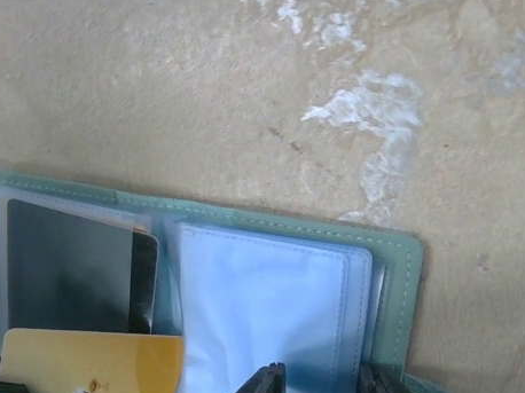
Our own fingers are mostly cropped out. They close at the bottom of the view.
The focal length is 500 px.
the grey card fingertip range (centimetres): 10.3
